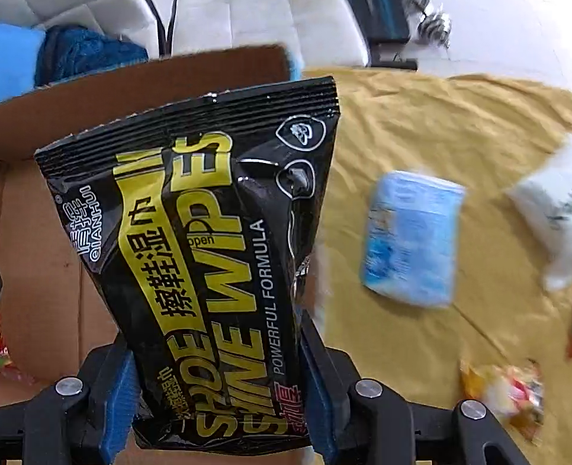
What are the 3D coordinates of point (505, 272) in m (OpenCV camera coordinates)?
(0.208, 0.037, 0.297)

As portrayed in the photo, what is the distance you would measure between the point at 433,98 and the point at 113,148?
1.104 feet

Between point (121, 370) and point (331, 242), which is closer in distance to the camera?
point (121, 370)

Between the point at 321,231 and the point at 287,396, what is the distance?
21.9cm

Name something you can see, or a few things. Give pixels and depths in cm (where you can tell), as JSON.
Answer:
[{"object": "small yellow snack bag", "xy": [505, 390]}, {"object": "yellow cloth", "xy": [406, 359], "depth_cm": 29.1}, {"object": "light blue pack", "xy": [410, 248], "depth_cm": 27.5}, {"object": "white pack", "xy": [570, 207]}]

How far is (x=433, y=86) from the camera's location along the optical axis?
0.337m

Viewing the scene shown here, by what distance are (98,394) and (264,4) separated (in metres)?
0.875

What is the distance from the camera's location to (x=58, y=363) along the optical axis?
0.952ft

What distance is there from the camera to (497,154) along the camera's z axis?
314 mm

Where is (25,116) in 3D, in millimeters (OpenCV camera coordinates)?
(-219, -101, 245)

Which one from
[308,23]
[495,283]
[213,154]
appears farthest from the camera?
[308,23]

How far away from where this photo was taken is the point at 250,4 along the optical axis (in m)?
0.741

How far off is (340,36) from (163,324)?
0.771m

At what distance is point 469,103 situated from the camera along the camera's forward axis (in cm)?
32.8

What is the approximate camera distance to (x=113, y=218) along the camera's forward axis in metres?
0.080

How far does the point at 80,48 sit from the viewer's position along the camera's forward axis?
2.119 ft

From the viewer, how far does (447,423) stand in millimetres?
76

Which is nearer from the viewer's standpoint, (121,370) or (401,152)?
(121,370)
